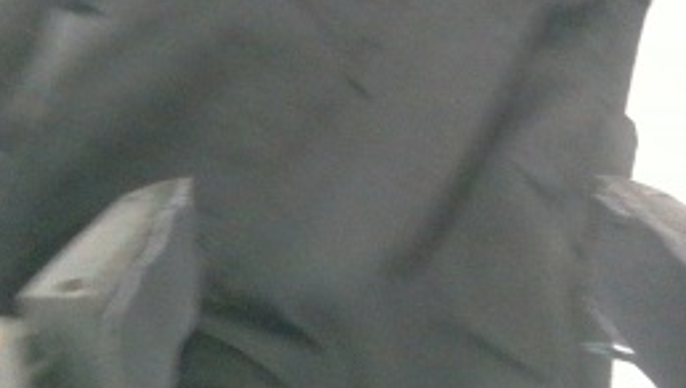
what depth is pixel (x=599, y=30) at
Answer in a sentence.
From where the picture was taken, pixel (x=599, y=30) is about 218 millimetres away.
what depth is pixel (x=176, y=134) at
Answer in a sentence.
From where the picture was taken, pixel (x=176, y=134) is about 164 millimetres away.
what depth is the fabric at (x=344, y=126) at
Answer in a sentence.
From where the picture was taken, the fabric at (x=344, y=126) is about 179 millimetres away.
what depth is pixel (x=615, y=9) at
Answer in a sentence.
From where the picture was taken, pixel (x=615, y=9) is about 225 millimetres away.
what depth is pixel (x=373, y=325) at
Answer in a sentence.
From where the picture was taken, pixel (x=373, y=325) is about 149 millimetres away.
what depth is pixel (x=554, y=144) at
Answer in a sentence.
From where the picture was taken, pixel (x=554, y=144) is about 191 millimetres away.
